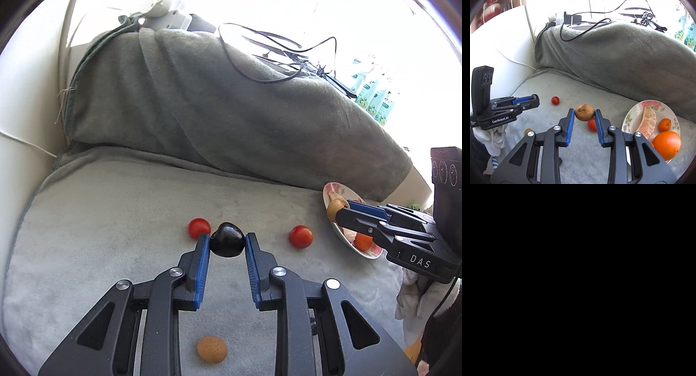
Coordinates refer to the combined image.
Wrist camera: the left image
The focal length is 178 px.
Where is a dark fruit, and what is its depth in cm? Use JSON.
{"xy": [227, 239], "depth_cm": 11.1}
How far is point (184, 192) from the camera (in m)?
0.24
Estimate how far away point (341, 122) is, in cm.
22.1
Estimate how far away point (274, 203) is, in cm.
27.6
